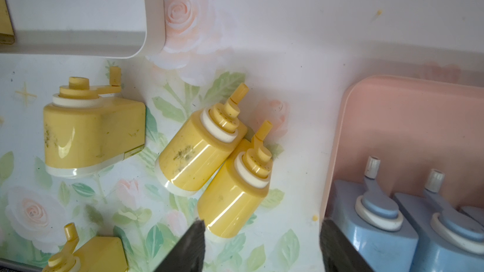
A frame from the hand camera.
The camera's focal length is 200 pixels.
To line the gripper up with the yellow pencil sharpener near column 94, row 126, it needs to move 6.3 inches left.
To line the gripper up with the pink tray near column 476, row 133, it needs to move 8.5 inches right.
